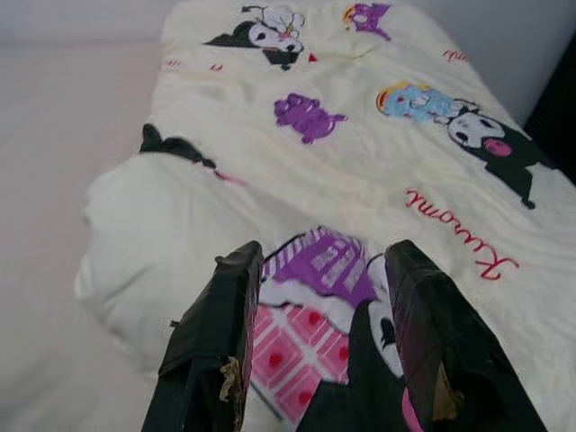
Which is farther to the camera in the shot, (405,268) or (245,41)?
(245,41)

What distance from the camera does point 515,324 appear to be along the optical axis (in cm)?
35.6

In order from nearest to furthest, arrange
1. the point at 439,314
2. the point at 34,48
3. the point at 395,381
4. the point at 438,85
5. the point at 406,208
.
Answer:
the point at 439,314 → the point at 395,381 → the point at 406,208 → the point at 438,85 → the point at 34,48

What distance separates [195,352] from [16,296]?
1.432 feet

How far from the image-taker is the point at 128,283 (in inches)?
9.33

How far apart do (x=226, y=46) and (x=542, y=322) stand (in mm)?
660

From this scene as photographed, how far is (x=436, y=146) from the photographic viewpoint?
20.92 inches

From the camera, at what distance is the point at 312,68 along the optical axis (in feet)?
2.169

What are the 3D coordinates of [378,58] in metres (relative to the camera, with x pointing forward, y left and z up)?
(0.702, -0.174, 0.297)

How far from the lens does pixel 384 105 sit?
596 millimetres

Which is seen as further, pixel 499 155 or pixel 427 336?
pixel 499 155

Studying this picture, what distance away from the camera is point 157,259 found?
9.46 inches

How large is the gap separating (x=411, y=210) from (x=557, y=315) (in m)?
0.178

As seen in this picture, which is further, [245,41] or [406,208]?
[245,41]

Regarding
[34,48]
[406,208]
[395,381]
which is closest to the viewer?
[395,381]

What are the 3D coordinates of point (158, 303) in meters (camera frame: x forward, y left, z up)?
(0.235, 0.083, -0.058)

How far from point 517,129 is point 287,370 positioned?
0.570 metres

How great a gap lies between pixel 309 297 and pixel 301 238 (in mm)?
53

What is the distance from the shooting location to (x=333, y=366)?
0.234m

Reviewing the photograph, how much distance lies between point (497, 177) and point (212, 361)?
1.728 feet

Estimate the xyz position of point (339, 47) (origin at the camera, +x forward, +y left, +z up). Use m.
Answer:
(0.725, -0.103, 0.330)

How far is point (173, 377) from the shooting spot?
0.064 metres

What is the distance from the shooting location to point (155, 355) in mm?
247
